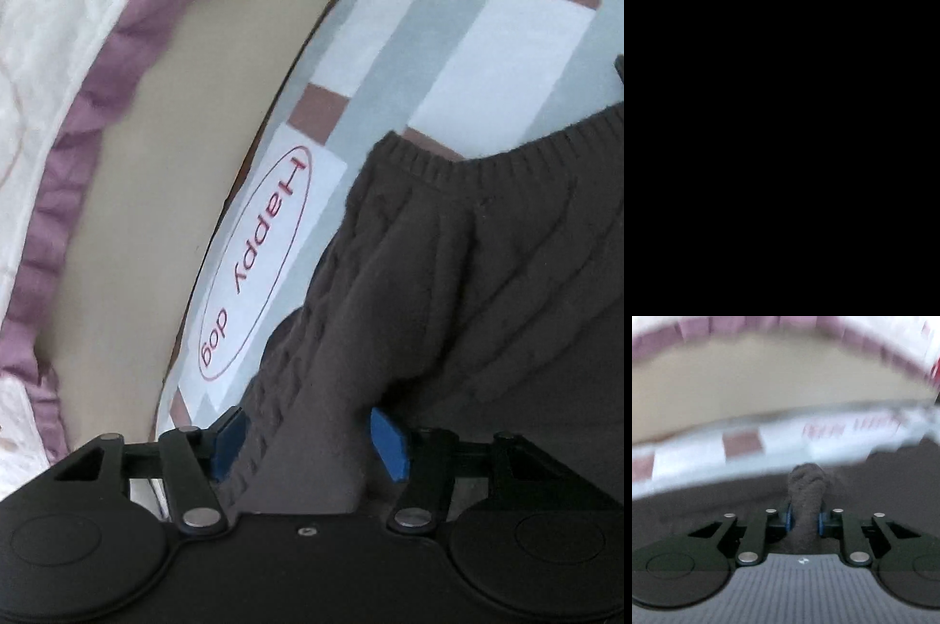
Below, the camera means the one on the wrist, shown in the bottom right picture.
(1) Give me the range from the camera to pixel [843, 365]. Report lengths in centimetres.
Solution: Pixel [843, 365] sits about 35 cm away.
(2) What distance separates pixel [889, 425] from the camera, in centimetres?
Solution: It's roughly 43 cm from the lens.
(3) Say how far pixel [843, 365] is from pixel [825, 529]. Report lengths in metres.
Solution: Best guess: 0.37 m.
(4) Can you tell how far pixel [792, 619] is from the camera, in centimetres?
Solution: Pixel [792, 619] sits about 4 cm away.
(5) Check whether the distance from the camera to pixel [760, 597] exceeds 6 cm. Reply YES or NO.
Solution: NO
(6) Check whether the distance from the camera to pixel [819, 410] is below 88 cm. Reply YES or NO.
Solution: YES
